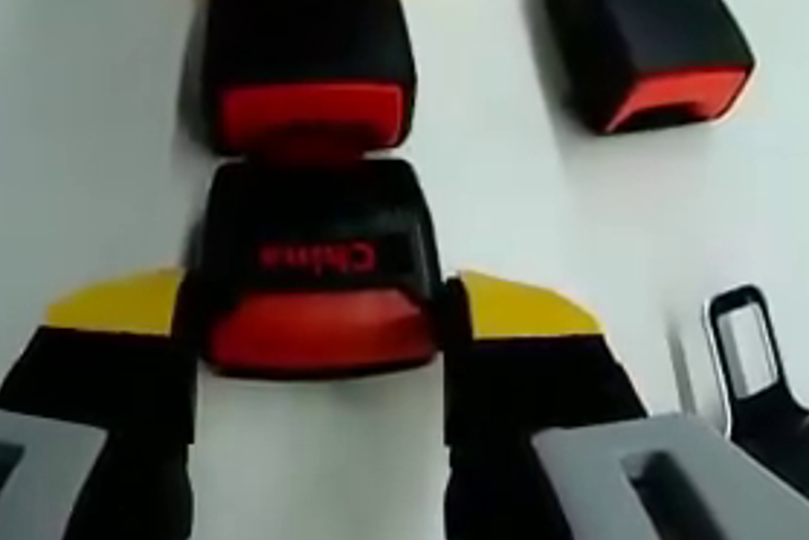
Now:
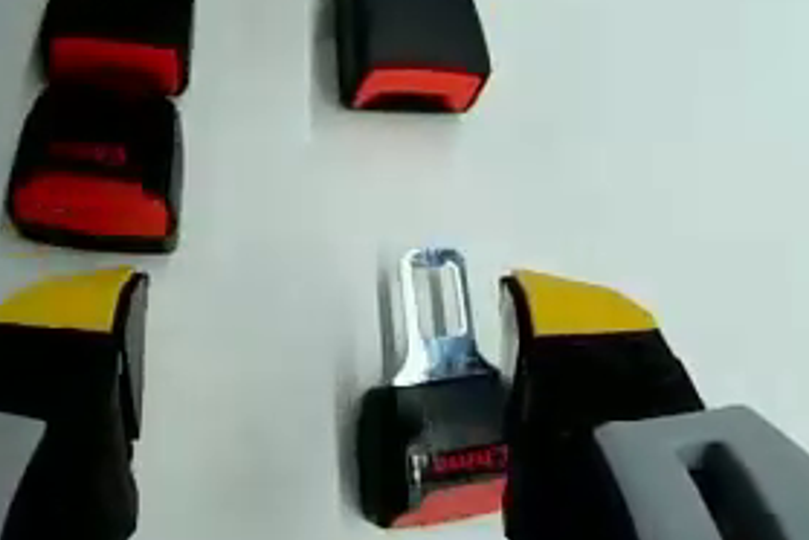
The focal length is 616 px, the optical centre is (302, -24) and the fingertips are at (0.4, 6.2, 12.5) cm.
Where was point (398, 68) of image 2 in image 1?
[662, 76]
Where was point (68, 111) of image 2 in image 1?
[269, 199]
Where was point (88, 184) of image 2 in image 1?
[326, 303]
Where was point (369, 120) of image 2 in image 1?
[624, 143]
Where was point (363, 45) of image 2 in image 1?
[621, 55]
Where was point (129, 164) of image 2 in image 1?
[375, 266]
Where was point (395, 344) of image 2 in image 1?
[696, 403]
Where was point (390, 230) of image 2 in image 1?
[678, 272]
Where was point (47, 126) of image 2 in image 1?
[248, 224]
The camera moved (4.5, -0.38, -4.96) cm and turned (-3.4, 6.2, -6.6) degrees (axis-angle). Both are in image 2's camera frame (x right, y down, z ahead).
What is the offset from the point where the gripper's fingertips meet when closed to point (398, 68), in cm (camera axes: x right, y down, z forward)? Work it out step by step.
Same point in image 1: (662, 76)
Lens distortion: too large to triangulate
Depth ≈ 20.2 cm
Right of the camera = (x − centre x) × depth ÷ focal length = (398 − 302) × 20.2 ÷ 616 = 3.1 cm
Down from the camera = (y − centre y) × depth ÷ focal length = (68 − (-24)) × 20.2 ÷ 616 = 3.0 cm
Offset = (right, down, depth) − fingertips = (3.1, 3.0, 20.2) − (0.4, 6.2, 12.5) = (2.7, -3.2, 7.7) cm
Is that point where the fingertips would close? no
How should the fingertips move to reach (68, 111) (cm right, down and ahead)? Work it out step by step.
Same point in image 1: (269, 199)
Lens distortion: too large to triangulate
Depth ≈ 17.2 cm
Right of the camera ≈ -7.0 cm
Down from the camera ≈ 4.1 cm
Offset = (right, down, depth) − fingertips = (-7.0, 4.1, 17.2) − (0.4, 6.2, 12.5) = (-7.4, -2.1, 4.7) cm
Is that point where the fingertips would close? no
